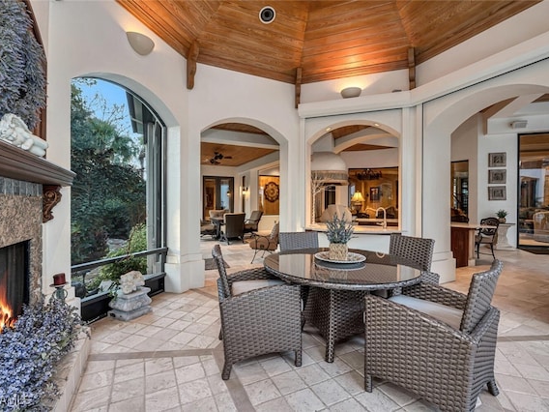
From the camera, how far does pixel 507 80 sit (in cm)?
336

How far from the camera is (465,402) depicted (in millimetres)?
1686

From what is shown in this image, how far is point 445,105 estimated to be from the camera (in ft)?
13.6

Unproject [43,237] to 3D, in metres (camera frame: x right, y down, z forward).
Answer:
(-1.91, 0.26, 2.44)

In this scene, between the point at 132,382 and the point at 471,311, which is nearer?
the point at 471,311

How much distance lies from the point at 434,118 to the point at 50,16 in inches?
181

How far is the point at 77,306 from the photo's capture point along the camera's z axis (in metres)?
2.79

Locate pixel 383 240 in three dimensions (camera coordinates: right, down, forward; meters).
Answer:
(1.77, 0.56, 4.82)

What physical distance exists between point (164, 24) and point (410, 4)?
3.27 m

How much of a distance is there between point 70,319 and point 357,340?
239 centimetres

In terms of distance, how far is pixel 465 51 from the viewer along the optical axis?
3967 mm

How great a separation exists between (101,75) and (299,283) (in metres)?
2.98

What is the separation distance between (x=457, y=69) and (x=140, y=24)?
4.13 metres

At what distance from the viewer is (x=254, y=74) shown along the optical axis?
16.1 feet

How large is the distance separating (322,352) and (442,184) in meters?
3.48

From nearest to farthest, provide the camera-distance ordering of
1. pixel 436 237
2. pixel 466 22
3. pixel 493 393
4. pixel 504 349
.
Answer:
pixel 493 393 → pixel 504 349 → pixel 466 22 → pixel 436 237

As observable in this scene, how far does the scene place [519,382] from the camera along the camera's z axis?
2153mm

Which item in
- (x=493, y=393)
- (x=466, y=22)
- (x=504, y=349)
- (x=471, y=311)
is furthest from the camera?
(x=466, y=22)

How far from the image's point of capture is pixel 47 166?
1.75 m

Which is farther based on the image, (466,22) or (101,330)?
(466,22)

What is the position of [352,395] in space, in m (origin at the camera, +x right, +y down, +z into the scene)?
(0.53, 1.29, 2.02)

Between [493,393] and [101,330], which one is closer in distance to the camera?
[493,393]

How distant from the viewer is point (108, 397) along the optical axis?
1.98 meters
